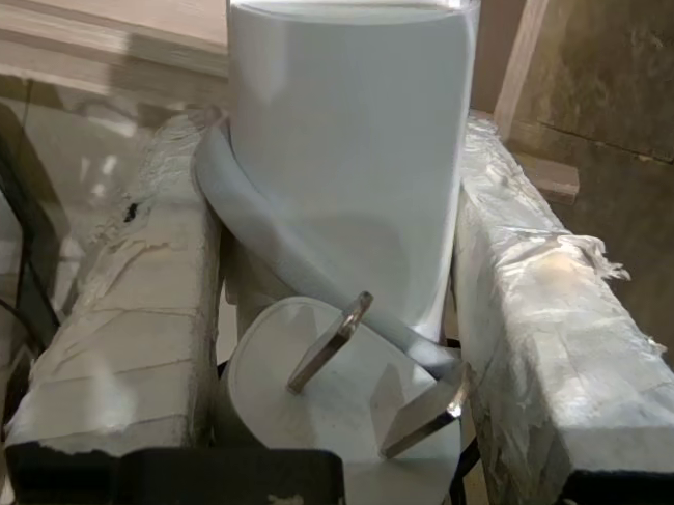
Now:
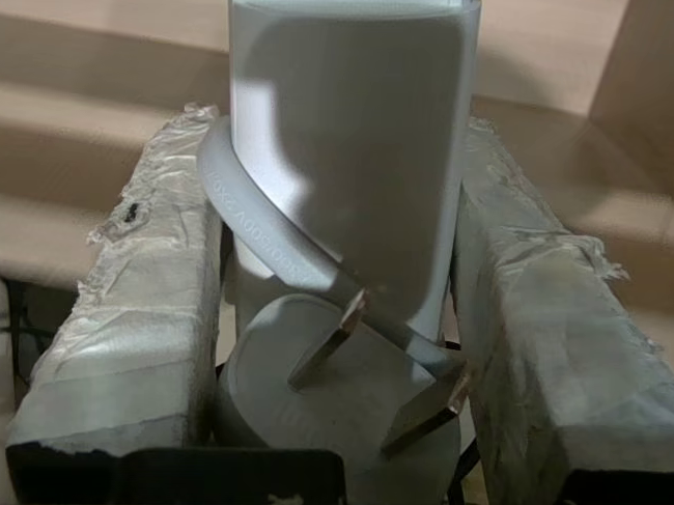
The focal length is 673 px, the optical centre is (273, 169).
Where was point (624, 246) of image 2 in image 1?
hidden
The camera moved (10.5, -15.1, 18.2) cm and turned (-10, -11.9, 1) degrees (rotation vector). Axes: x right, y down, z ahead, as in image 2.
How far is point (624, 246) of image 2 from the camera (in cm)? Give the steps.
Match in image 1: hidden, so can't triangulate
Depth ≈ 29.5 cm
